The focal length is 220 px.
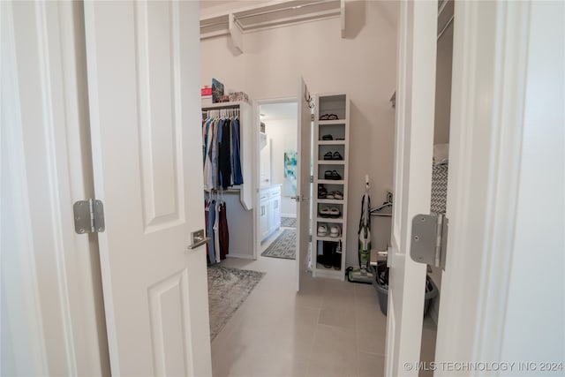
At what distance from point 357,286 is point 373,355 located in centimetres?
88

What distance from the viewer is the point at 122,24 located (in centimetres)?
67

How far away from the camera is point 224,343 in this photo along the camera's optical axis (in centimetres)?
157

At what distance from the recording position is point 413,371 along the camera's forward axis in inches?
19.7

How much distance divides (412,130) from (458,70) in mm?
114

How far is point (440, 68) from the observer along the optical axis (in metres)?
1.24

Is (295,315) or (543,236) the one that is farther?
(295,315)

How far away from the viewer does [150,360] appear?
31.2 inches

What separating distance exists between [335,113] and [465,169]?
241cm

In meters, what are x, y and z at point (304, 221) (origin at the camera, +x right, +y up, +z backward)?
(0.22, -0.34, -2.29)

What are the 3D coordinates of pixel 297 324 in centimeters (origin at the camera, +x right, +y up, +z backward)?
(12, -108, -176)

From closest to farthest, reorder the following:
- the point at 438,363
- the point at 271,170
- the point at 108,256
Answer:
the point at 438,363 < the point at 108,256 < the point at 271,170

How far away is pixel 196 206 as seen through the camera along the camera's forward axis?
0.97 m

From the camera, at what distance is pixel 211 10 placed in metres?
2.66

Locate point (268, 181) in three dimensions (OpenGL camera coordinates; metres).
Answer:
(-0.32, 0.17, -5.21)

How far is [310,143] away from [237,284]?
1.72 metres

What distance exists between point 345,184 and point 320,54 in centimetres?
150

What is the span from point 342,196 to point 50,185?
229cm

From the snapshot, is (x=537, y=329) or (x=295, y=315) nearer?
(x=537, y=329)

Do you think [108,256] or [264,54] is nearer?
[108,256]

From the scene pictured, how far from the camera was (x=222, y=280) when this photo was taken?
2.46m

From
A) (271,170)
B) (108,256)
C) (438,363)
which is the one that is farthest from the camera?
(271,170)

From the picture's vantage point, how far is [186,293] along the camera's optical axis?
0.93 meters
